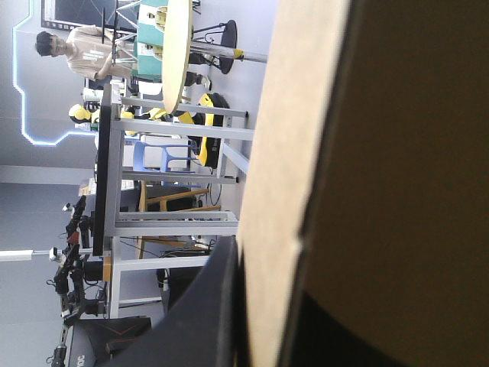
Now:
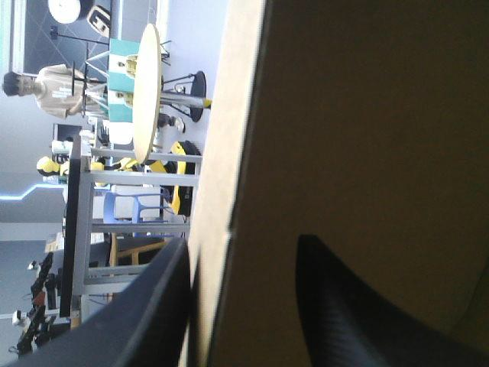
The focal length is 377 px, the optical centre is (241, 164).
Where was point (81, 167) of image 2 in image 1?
[111, 115]
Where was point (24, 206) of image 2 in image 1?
[58, 152]
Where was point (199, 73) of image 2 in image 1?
[230, 22]
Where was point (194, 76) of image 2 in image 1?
[225, 26]
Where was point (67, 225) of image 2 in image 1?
[99, 171]
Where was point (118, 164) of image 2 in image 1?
[148, 114]
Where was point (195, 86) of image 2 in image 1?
[226, 35]
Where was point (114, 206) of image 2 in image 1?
[143, 155]
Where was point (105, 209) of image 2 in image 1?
[134, 158]
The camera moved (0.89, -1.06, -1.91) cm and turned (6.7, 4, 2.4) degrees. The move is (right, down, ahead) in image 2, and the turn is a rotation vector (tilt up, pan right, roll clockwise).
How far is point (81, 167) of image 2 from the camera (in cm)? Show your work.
Same point in image 1: (111, 115)
Lens distortion: small
With the camera's turn undone = (111, 115) rotated by (-6.7, -4, -2.4) degrees = (81, 165)
Disparity in y = 165 - 167 = -2 px, too small to triangulate
Estimated depth: about 169.4 cm
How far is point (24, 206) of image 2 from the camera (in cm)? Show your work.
Same point in image 1: (58, 152)
Lens distortion: small
With the camera's turn undone = (58, 152) rotated by (-6.7, -4, -2.4) degrees = (24, 205)
Disparity in y = 205 - 206 = -1 px, too small to triangulate
Estimated depth: about 523.6 cm
